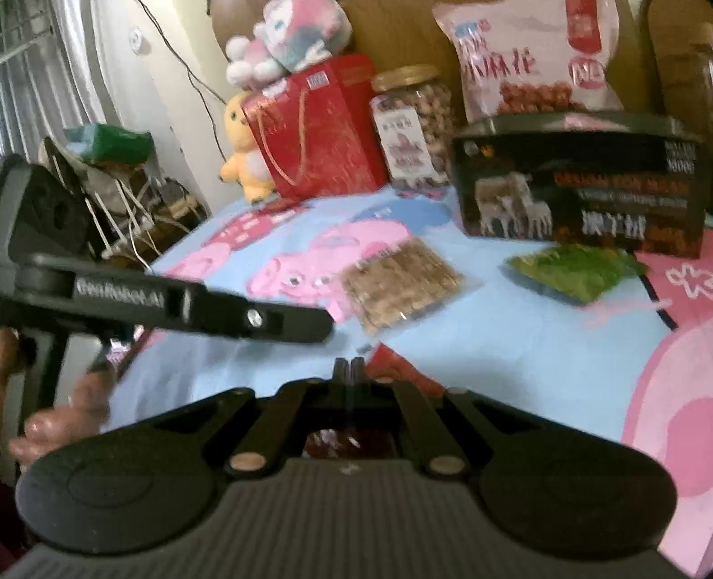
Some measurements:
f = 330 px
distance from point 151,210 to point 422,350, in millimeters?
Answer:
834 millimeters.
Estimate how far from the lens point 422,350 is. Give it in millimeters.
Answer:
181 millimeters.
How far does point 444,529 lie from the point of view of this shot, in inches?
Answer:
1.6 inches.
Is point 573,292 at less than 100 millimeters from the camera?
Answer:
No.
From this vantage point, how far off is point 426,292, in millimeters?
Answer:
211 millimeters.
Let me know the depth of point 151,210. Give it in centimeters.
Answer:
74.1 centimeters.
